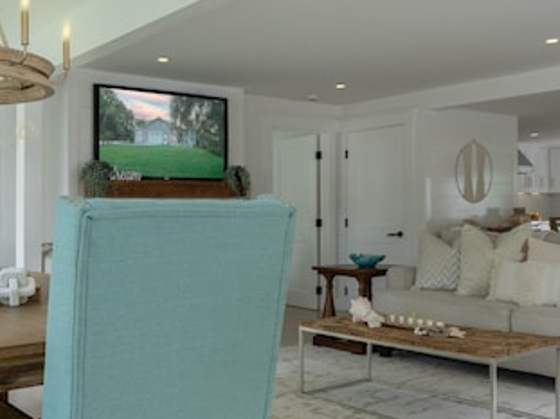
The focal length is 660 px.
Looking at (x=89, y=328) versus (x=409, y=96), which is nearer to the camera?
(x=89, y=328)

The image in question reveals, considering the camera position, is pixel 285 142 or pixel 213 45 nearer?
pixel 213 45

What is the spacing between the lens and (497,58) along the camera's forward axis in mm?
5720

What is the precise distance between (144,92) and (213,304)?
5.01m

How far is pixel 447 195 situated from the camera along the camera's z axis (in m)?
7.32

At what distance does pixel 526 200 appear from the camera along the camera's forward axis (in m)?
12.7

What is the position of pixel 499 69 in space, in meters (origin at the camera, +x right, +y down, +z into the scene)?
(1.97, -1.27, 6.16)

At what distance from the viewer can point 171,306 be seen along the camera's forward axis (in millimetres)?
1222

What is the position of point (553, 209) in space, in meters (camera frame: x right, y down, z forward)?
(5.06, 0.00, 12.72)

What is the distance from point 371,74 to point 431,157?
1.42m

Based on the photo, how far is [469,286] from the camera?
16.4 ft

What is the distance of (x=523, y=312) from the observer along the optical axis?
441cm

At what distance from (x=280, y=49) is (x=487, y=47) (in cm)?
162

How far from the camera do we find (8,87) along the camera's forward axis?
2796mm

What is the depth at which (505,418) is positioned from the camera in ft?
12.0

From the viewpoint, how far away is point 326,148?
26.1 feet

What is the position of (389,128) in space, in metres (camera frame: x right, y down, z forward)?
(1.21, -0.90, 7.53)

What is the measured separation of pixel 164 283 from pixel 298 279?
6888 mm

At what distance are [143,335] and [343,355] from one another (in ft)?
13.9

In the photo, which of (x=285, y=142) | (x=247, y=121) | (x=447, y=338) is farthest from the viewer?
(x=285, y=142)

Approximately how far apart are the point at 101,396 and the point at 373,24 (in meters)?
3.86

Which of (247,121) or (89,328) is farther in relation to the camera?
(247,121)

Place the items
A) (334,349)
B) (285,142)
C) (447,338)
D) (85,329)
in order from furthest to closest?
(285,142), (334,349), (447,338), (85,329)
